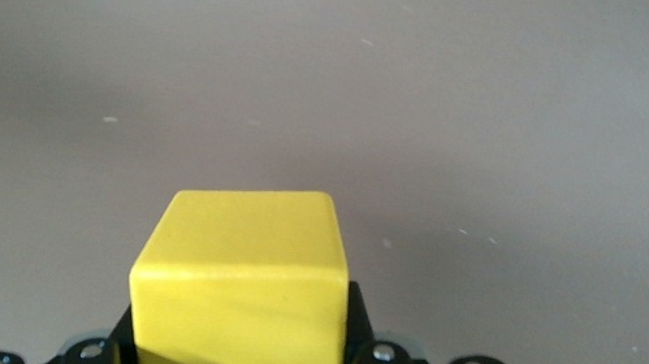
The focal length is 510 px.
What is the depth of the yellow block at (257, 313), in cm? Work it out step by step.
Real size: about 5.1 cm
Edges: (133, 313), (345, 313)
Apparent size = 345 - 133 = 212 px
Depth = focal length * real size / apparent size = 510 * 5.1 / 212 = 12.3 cm
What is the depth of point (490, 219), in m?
0.35
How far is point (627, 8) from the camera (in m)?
0.32
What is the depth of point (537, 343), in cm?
36.5
